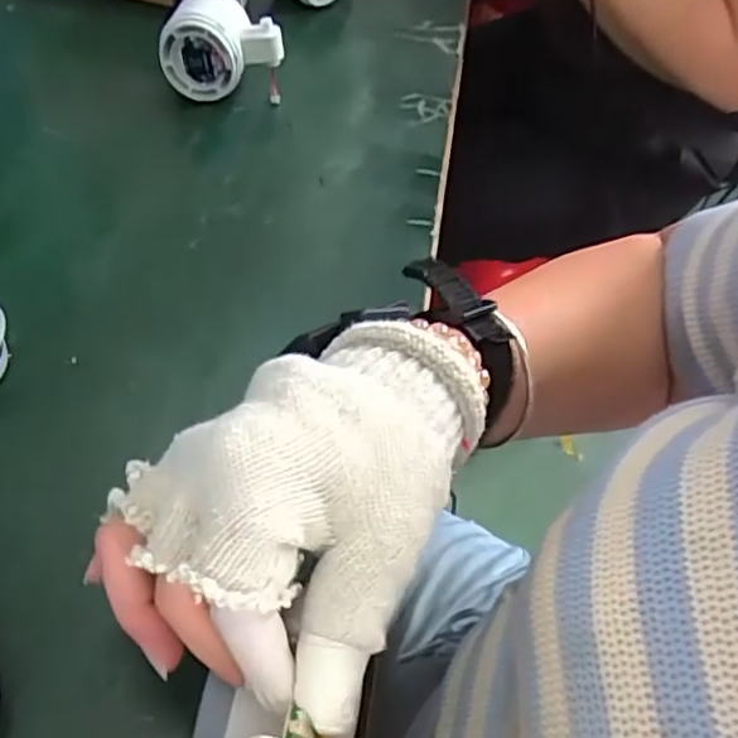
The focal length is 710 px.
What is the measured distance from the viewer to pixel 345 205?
49.8 centimetres

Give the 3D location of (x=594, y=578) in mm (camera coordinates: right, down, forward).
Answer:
(65, 63, 212)

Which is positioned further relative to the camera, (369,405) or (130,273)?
(130,273)

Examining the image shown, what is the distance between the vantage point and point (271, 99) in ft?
1.84

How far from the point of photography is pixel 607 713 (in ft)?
0.62

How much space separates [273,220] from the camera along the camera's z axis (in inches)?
18.98

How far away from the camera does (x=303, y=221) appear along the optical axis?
0.48 m

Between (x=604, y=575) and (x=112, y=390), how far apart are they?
272 mm

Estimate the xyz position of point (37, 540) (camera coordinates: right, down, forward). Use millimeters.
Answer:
(-158, 82, 314)

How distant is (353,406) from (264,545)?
5.2cm

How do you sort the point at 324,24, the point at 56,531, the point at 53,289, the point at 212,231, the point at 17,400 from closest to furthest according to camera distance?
the point at 56,531 → the point at 17,400 → the point at 53,289 → the point at 212,231 → the point at 324,24

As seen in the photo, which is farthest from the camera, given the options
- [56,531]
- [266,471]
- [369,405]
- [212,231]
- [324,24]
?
[324,24]

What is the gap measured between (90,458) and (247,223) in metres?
0.20

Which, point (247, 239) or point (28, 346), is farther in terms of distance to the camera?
point (247, 239)

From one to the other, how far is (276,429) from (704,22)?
0.67 metres

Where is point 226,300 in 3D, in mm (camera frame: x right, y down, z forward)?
(-90, -39, 433)

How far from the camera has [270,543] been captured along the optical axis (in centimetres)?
19.9

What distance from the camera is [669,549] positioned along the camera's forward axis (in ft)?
0.67

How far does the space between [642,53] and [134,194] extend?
514mm

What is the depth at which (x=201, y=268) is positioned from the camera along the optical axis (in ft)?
1.47

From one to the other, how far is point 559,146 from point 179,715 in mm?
740

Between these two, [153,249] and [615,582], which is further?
[153,249]

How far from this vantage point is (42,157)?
49.8 centimetres
